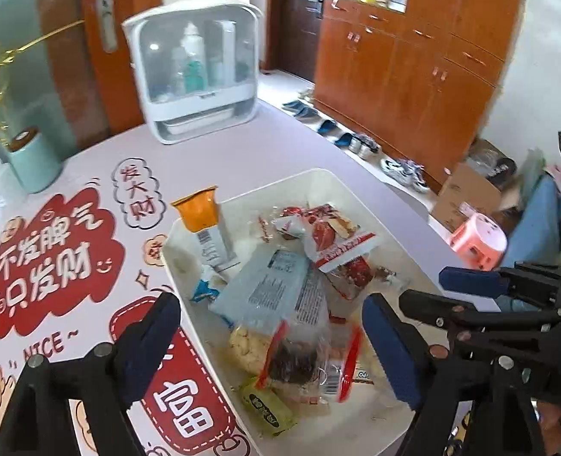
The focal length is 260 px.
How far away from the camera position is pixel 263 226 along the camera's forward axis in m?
0.353

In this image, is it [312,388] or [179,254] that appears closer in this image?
[312,388]

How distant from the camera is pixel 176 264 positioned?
0.316 meters

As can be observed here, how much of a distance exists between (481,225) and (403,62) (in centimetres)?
109.0

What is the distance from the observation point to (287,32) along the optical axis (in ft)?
8.183

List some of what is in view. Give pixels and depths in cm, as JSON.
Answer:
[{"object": "counter", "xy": [261, 142], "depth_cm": 54.1}, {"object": "white rectangular plastic bin", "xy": [327, 189], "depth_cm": 37.0}]

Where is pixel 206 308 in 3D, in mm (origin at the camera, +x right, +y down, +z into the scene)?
(-87, 95, 295)

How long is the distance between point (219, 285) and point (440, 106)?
165.2 cm

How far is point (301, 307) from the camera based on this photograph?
257 millimetres

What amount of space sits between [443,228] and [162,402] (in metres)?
1.664

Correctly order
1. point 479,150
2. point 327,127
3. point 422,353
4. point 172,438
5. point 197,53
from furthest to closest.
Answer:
point 327,127
point 479,150
point 197,53
point 172,438
point 422,353

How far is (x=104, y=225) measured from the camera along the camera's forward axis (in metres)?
0.378

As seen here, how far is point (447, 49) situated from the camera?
1.018 metres

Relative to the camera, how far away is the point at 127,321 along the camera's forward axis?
287 millimetres

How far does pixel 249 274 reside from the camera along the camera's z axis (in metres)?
0.289

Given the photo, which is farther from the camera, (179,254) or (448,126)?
(448,126)

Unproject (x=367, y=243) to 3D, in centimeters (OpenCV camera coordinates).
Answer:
(10.6, 1.8, 30.8)

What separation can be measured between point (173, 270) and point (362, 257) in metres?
0.235
